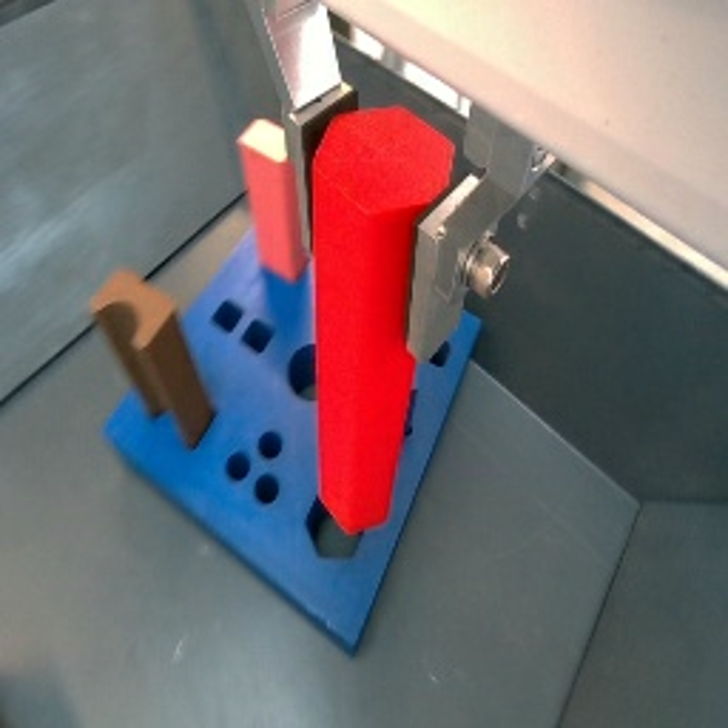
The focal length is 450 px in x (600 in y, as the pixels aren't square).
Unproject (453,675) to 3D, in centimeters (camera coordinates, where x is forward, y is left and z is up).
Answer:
(32.2, -7.1, -17.1)

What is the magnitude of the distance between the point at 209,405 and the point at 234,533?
77mm

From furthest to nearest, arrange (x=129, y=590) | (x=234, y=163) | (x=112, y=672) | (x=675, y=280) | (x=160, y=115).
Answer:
(x=234, y=163) → (x=160, y=115) → (x=129, y=590) → (x=112, y=672) → (x=675, y=280)

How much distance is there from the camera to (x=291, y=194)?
1.145 feet

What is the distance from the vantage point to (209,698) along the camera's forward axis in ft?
1.026

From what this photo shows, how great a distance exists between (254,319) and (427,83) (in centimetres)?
21.5

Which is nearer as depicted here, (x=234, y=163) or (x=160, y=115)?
(x=160, y=115)

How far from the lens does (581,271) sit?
34.1 cm

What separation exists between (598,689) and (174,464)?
32.7 cm

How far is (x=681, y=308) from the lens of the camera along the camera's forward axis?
30.1 centimetres

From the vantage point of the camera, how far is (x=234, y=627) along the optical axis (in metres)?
0.333

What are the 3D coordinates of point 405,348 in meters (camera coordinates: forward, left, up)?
(0.150, -0.017, 0.004)

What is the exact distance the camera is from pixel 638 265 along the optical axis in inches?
12.23

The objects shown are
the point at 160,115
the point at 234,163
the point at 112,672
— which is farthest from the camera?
the point at 234,163

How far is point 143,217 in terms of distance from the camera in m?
0.466

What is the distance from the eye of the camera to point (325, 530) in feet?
1.164

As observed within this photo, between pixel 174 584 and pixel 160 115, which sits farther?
pixel 160 115

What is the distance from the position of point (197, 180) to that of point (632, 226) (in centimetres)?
42.5

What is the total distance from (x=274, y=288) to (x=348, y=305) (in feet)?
0.930

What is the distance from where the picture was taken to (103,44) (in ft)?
1.464

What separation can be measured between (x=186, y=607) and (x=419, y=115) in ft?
1.167

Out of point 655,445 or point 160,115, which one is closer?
point 655,445

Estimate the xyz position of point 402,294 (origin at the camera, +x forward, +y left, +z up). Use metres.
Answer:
(0.132, -0.014, 0.016)
